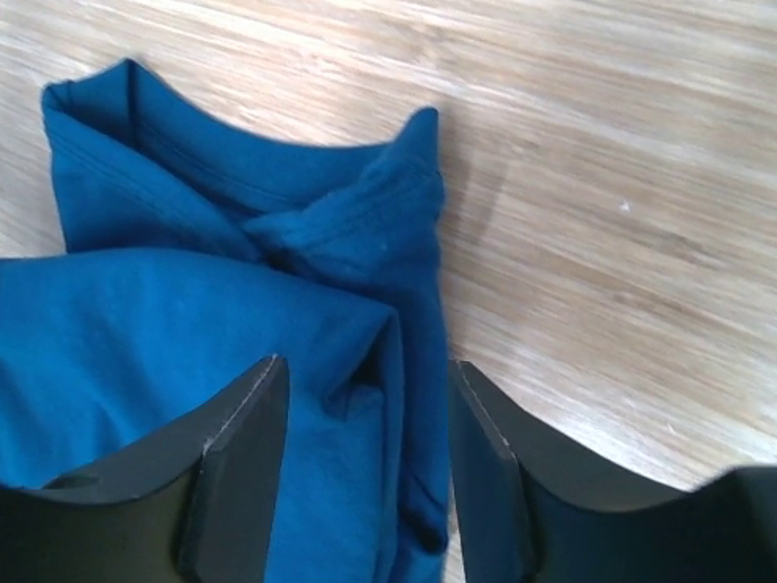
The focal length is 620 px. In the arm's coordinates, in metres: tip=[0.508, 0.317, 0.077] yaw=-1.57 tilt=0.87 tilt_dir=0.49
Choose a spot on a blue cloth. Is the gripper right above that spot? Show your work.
Blue cloth: pixel (225, 247)
Spot straight below the gripper: (430, 344)
Offset right in the image ≈ -0.074 m
Offset up in the image ≈ 0.026 m
Image right, in the arm's axes = (cos(yaw), sin(yaw)) = (cos(-1.57), sin(-1.57)) = (0.001, -1.000)
Image up, in the arm's axes = (-sin(yaw), cos(yaw)) = (1.000, 0.001)
Move = offset right × image right + offset up × image up = -0.074 × (0.001, -1.000) + 0.026 × (1.000, 0.001) = (0.026, 0.074) m
Target = tip + move = (0.508, 0.317) + (0.026, 0.074) = (0.534, 0.391) m
Length of the move = √(0.026² + 0.074²) = 0.078 m
Lined up (within 0.02 m)? 0.078 ≥ 0.02, so no
